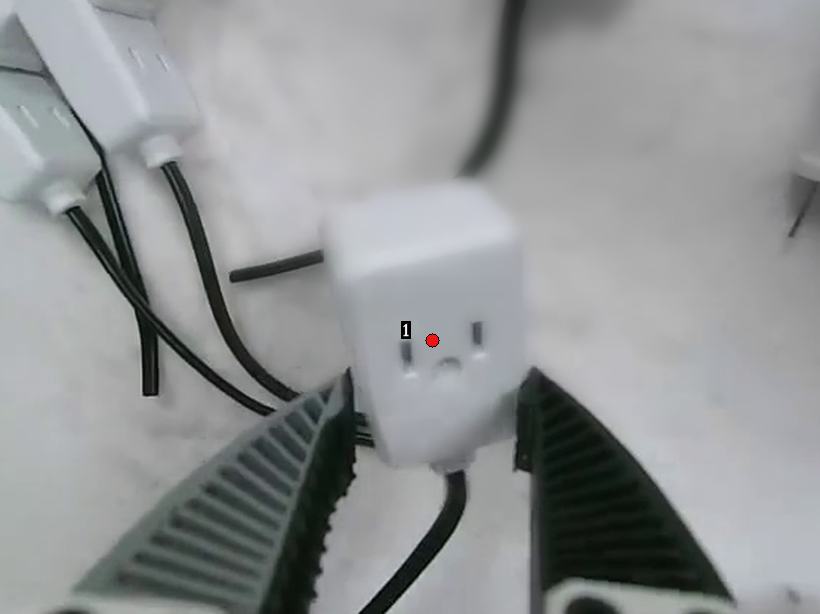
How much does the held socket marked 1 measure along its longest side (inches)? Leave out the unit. 2.1
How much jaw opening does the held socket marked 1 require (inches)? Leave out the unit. 1.2
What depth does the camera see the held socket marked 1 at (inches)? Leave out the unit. 4.6
